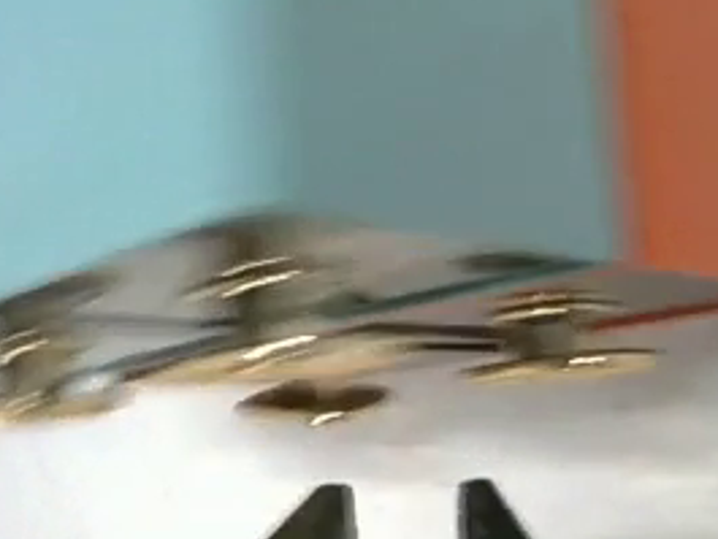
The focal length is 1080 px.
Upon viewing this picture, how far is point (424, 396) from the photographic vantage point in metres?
0.289

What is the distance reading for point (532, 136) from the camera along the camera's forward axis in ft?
0.481

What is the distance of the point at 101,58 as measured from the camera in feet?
0.407

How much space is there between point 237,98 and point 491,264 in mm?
49

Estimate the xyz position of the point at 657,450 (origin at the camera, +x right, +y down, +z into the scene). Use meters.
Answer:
(0.067, 0.041, 0.233)

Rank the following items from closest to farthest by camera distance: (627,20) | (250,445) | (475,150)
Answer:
(475,150) < (627,20) < (250,445)

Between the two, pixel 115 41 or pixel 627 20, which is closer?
pixel 115 41

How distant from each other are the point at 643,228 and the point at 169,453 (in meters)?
0.258

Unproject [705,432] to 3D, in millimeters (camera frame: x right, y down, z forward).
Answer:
(75, 35, 224)

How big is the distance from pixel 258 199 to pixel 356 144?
17mm

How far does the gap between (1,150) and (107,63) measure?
0.026m

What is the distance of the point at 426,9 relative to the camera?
0.447 ft

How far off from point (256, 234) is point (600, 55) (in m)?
0.068

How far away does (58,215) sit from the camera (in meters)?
0.127

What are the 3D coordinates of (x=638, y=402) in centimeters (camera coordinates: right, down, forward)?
(6.3, 3.0, 23.7)

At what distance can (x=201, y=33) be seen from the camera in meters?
0.116

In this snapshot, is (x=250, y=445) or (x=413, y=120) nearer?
(x=413, y=120)

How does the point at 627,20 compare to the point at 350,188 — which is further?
the point at 627,20

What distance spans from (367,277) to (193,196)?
0.142 ft

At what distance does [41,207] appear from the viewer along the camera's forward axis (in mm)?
131

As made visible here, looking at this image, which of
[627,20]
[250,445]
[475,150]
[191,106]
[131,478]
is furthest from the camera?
[131,478]

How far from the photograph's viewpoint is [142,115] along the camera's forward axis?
11.8 cm

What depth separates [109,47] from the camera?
0.123 meters
